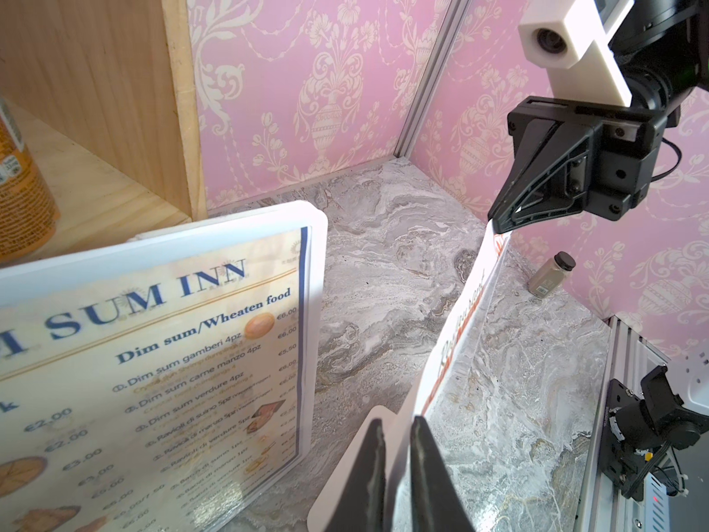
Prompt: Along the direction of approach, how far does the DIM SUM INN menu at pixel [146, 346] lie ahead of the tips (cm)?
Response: 4.6

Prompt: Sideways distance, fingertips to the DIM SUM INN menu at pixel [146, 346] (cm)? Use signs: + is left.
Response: 11.9

